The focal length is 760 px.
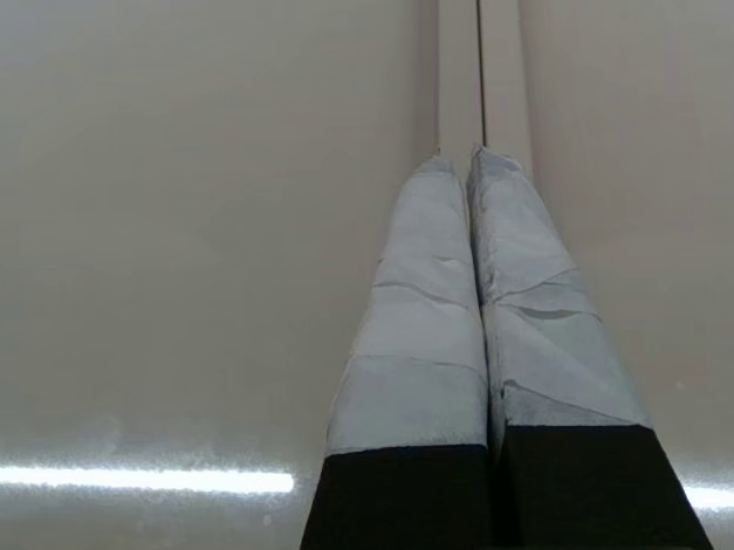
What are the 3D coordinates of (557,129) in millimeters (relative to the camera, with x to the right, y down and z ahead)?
(73, -56, 285)

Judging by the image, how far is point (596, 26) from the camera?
31.3cm

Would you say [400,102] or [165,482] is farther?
[400,102]

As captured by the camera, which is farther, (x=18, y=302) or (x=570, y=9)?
(x=570, y=9)

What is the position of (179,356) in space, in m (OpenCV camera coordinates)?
(-0.057, 0.025, 0.237)

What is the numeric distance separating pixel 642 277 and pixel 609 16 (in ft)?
0.42

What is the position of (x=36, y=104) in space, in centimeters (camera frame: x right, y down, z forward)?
(-12.5, -6.5, 28.9)

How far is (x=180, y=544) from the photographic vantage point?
0.683 ft

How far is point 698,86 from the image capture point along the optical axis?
0.969 ft

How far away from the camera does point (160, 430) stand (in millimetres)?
225

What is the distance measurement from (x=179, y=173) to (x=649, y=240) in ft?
0.55

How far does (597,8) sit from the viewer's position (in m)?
0.32

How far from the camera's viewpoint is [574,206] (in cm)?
26.6

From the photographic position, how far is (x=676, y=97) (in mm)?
292

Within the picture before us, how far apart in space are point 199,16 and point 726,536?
26.7 cm

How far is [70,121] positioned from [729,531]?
0.845 feet

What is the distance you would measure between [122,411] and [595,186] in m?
0.17

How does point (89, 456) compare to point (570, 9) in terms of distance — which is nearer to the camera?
point (89, 456)

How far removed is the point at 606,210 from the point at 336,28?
0.13 m

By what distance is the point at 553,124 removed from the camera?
286 millimetres

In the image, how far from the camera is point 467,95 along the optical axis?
10.31 inches
